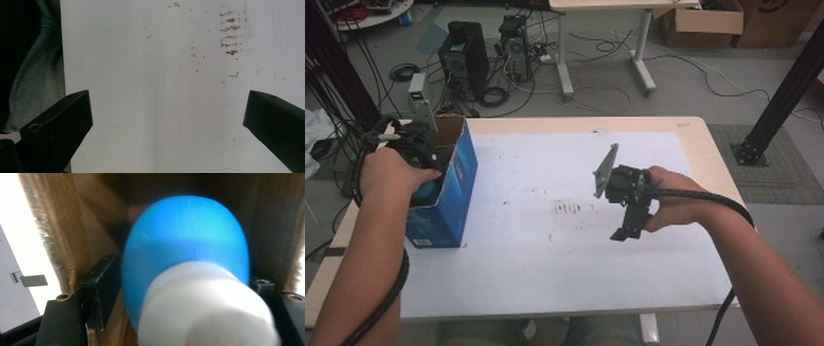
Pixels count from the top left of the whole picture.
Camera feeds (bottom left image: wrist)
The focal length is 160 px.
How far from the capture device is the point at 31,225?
241mm

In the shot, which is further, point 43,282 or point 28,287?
point 28,287

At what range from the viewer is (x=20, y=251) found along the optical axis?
25.7cm

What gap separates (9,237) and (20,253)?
0.029 meters

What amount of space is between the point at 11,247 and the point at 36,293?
0.295 ft

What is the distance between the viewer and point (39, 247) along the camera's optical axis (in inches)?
9.93

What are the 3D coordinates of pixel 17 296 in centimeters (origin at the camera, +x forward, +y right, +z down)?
(31.3, -27.4, 7.6)

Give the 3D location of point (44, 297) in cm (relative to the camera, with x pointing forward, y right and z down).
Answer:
(28.8, -19.9, 7.1)

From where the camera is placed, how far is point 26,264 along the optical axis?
0.871ft

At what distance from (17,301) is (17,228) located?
167mm

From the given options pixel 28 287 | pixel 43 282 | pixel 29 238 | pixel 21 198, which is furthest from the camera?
pixel 28 287

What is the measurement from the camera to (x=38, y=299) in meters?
0.291

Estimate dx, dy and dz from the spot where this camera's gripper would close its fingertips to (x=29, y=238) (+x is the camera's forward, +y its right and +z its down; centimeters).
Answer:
(13.5, -20.7, -4.0)

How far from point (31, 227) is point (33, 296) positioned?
0.133 metres

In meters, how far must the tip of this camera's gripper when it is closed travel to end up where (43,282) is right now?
0.262

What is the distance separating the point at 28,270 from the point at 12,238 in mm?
58

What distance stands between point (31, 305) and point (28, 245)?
145mm

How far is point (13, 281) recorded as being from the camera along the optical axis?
0.986 feet

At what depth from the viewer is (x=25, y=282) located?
0.276 m

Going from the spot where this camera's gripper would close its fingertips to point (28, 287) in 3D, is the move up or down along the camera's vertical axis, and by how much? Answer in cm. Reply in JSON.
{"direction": "down", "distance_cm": 5.0}

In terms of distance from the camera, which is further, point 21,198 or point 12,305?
point 12,305

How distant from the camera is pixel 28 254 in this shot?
0.846 ft

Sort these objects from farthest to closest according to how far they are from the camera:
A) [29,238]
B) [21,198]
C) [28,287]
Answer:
[28,287]
[29,238]
[21,198]

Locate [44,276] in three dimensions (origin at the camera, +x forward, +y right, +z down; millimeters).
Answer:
(271, -189, 30)

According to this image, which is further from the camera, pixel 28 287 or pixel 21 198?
pixel 28 287

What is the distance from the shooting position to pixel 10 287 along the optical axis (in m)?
0.306
